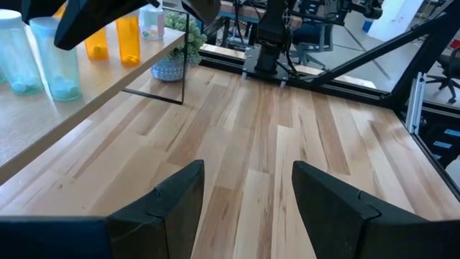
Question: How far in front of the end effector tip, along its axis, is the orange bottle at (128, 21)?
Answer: 177 mm

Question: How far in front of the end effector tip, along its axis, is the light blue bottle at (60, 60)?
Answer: 97 mm

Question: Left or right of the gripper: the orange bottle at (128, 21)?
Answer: left

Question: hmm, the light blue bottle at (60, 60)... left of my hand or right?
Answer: left

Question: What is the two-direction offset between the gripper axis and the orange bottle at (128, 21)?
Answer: 122 mm to the left, then 81 mm up

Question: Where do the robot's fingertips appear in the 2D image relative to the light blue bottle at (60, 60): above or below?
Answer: below

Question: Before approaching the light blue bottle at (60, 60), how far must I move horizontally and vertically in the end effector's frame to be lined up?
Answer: 149 mm to the left, then 46 mm up

